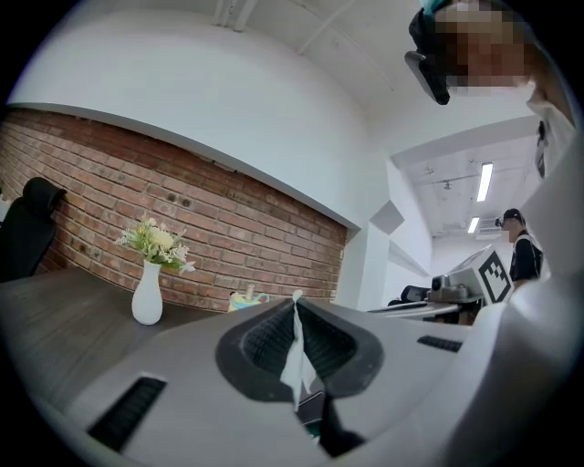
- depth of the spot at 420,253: 2.22m
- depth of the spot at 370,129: 1.24m
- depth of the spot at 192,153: 0.52m
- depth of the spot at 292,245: 0.81m
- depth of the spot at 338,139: 0.92m
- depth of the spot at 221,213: 0.60m
